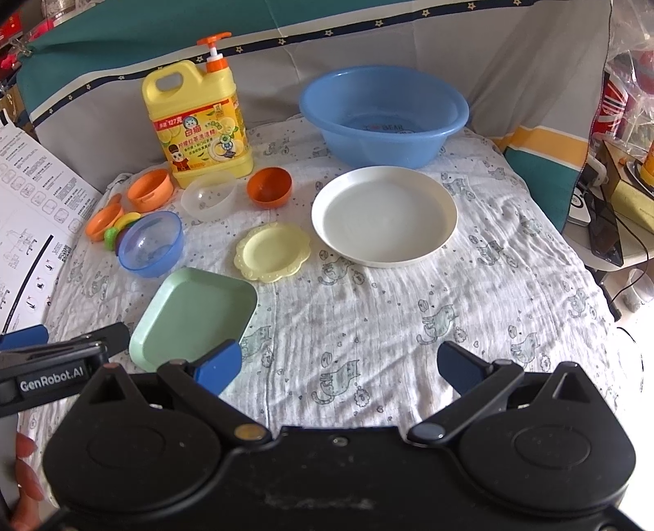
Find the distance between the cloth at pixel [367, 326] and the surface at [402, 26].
I get 21 in.
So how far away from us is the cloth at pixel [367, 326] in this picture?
Somewhere near 12 in.
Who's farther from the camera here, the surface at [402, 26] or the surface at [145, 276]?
It would be the surface at [402, 26].
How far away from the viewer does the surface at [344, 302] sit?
The depth is 13 in.
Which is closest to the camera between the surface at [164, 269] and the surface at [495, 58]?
Pretty sure it's the surface at [164, 269].
